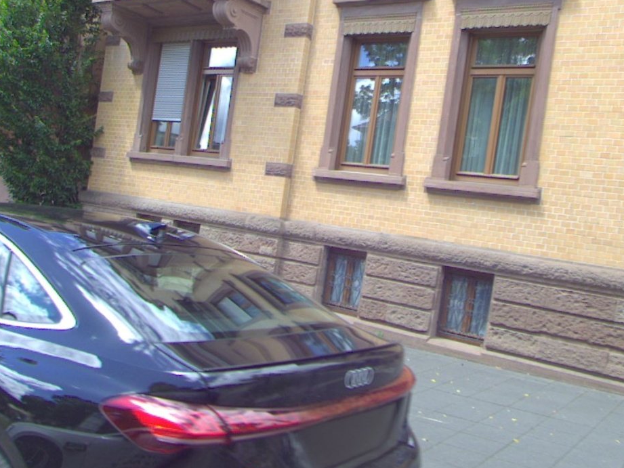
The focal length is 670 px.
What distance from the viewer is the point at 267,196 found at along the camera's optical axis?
35.4 feet

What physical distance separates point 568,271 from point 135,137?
8.40 metres

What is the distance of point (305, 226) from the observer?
10.4m

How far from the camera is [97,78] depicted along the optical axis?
1562cm

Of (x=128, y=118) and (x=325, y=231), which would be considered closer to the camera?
(x=325, y=231)

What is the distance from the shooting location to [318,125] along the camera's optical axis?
10471 mm

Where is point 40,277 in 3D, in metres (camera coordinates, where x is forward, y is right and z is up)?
(2.50, -1.00, -0.16)

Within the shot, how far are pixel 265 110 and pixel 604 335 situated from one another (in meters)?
6.09

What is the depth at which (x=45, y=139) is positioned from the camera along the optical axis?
508 inches

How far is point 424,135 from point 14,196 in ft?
30.0

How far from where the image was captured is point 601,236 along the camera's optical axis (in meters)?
7.86

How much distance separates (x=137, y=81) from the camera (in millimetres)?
12940

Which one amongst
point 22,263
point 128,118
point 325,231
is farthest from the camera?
point 128,118

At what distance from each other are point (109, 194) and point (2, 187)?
5.80m

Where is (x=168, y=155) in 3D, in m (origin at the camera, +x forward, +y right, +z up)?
(12.10, -2.58, 1.36)

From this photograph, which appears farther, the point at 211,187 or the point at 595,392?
the point at 211,187

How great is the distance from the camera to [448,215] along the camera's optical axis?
29.6ft

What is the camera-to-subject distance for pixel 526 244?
8.40 m

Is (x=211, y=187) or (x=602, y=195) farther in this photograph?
(x=211, y=187)

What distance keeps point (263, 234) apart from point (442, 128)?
130 inches

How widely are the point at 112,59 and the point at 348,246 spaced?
22.0ft

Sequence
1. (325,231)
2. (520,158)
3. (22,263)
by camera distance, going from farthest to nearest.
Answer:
(325,231) → (520,158) → (22,263)

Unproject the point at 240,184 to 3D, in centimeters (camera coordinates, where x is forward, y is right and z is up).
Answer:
(1116, -118, 79)
